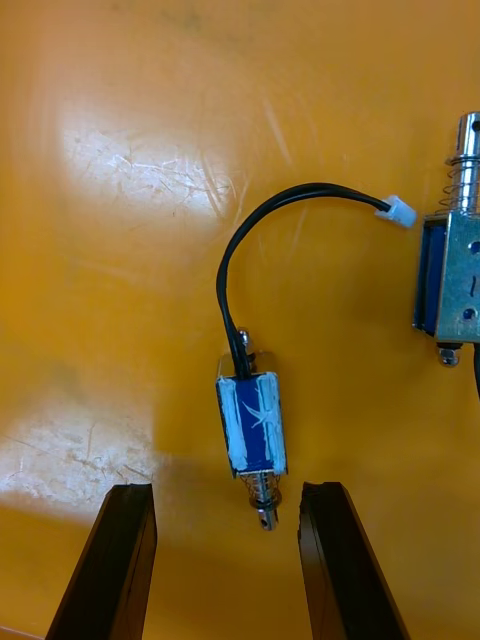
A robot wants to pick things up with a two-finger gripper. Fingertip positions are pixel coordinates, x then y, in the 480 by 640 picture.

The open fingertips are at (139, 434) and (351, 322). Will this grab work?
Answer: Yes

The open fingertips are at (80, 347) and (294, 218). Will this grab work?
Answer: No

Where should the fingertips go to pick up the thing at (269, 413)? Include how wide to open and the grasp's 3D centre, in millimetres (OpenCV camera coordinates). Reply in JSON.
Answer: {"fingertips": [[187, 425], [325, 407]], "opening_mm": 39, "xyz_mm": [7, 30, 109]}

